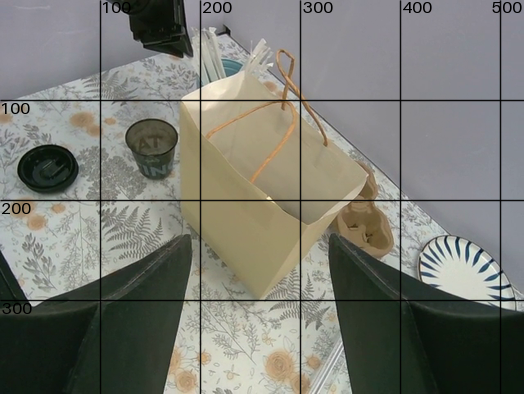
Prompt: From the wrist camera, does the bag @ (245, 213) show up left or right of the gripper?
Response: left

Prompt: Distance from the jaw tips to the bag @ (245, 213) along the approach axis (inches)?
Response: 5.9

